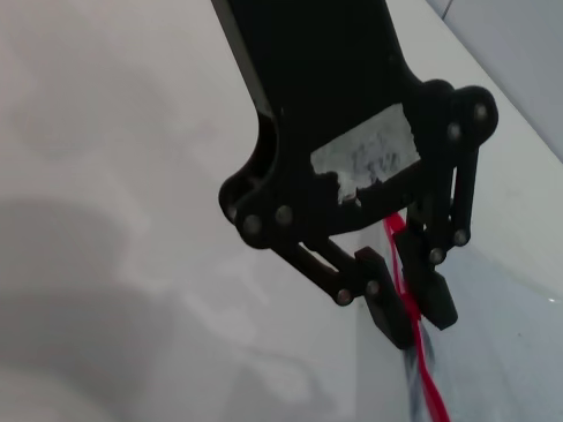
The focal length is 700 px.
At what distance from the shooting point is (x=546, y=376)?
1.271 ft

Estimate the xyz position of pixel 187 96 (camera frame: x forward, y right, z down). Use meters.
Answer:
(0.478, -0.065, -0.079)

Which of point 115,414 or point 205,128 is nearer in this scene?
point 115,414

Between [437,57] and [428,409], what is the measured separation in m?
0.333

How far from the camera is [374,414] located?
1.145 ft

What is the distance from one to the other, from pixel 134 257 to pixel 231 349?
7.5 centimetres

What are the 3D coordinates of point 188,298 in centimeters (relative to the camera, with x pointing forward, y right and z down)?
(37.0, -4.9, 4.6)

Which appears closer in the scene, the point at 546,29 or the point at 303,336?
the point at 303,336

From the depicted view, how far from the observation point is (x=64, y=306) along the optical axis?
0.352m

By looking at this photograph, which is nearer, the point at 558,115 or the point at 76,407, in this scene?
the point at 76,407

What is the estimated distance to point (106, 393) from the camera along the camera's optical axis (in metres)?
0.327

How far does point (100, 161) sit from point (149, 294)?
0.099 m

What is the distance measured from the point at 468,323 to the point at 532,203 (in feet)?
0.411

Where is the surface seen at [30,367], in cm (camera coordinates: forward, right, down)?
(32.8, -11.6, 7.2)

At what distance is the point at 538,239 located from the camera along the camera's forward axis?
18.06 inches

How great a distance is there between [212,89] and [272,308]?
0.599ft

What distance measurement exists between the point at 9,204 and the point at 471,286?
10.58 inches

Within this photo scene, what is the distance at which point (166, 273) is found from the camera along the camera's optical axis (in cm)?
37.7

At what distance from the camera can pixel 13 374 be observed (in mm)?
324

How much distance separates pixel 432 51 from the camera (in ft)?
1.949

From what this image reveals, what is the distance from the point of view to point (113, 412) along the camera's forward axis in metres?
0.322
